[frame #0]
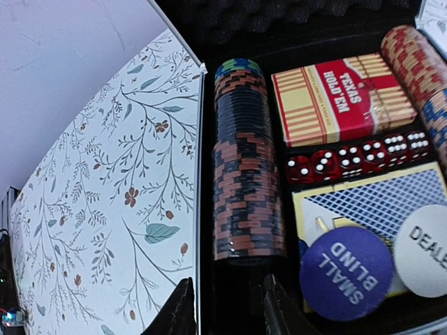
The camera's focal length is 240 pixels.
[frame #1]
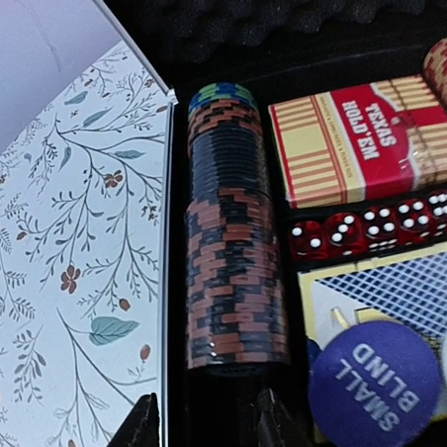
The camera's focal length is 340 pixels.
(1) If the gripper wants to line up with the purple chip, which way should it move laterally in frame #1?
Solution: right
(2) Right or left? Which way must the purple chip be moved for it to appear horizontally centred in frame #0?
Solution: left
